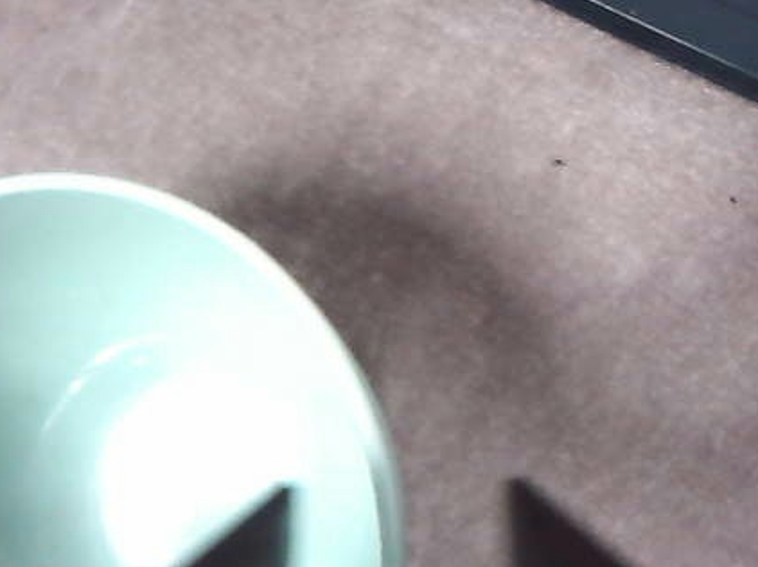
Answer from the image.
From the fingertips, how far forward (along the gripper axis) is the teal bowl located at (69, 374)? 5.1 cm
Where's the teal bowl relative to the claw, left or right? left
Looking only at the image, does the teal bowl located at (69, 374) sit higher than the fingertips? yes
